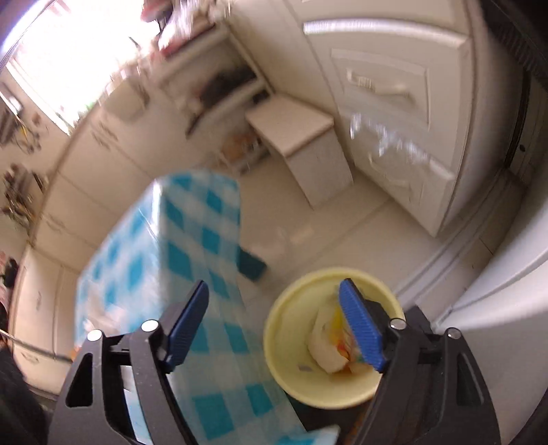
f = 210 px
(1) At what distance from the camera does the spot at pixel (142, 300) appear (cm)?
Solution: Around 23.6 cm.
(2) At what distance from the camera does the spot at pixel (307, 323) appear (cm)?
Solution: Around 41.1 cm.
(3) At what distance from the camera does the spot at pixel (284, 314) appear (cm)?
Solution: Around 34.2 cm.
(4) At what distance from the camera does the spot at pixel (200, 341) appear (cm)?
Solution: Around 23.3 cm.
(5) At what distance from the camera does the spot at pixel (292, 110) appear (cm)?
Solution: Around 60.4 cm.
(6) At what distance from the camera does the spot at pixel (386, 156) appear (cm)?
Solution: Around 39.1 cm.
